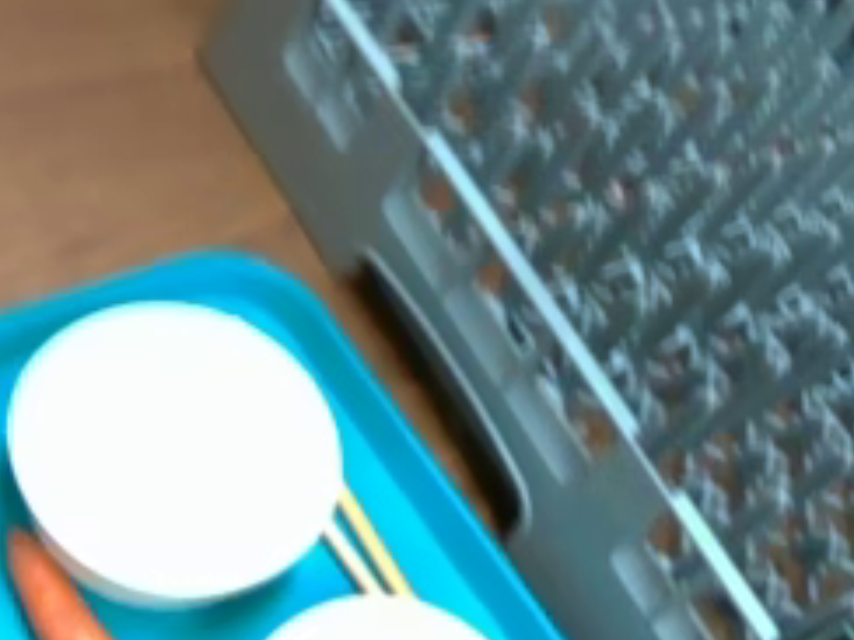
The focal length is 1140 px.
I'd like to know the width of the white plate seen at <176, 452>. Measure in inches. Tell me briefly. Approximately 4.7 inches.
How much distance separates the camera from the white plate seen at <176, 452>, in inches? Answer in a sentence. It's about 16.8 inches away.
